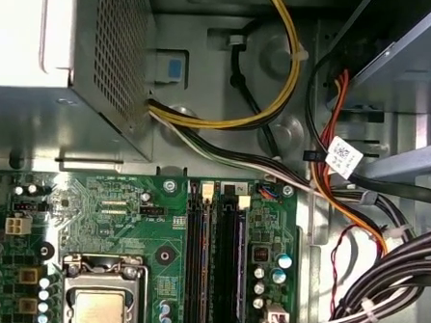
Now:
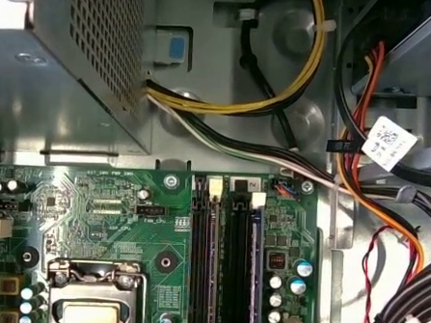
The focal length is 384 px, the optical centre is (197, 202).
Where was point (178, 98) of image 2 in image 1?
[176, 115]
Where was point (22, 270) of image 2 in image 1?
[40, 262]
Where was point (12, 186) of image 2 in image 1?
[31, 190]
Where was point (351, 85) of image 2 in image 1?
[326, 102]
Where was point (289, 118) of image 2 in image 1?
[273, 130]
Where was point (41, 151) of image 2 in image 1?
[56, 159]
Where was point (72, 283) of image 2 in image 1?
[83, 274]
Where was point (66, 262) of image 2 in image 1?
[78, 256]
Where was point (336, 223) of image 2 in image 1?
[314, 222]
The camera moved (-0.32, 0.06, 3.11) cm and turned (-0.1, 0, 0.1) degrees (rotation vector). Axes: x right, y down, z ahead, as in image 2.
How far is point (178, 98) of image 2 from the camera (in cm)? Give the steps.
Match in image 1: (176, 115)
Lens distortion: small
With the camera's turn undone = (176, 115) rotated by (0.1, 0, -0.1) degrees = (176, 114)
Parallax in y = 114 - 98 = 16 px
Pixels from centre = 114 - 202 = -88 px
Depth = (focal length × move down - pixels from centre × move ahead) / parallax = (384 × 0.06 - (-88) × 3.11) / 16 = (23.04 - (-273.68)) / 16 = 296.72 / 16 = 18.5 cm
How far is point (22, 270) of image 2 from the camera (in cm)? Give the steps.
Match in image 1: (40, 262)
Lens distortion: small
With the camera's turn undone = (40, 262) rotated by (0.1, 0, -0.1) degrees = (40, 262)
Parallax in x = 40 - 22 = 18 px
Pixels from centre = 40 - 197 = -157 px
Depth = (focal length × move right - pixels from centre × move ahead) / parallax = (384 × (-0.32) - (-157) × 3.11) / 18 = (-122.88 - (-488.27)) / 18 = 365.39 / 18 = 20.3 cm
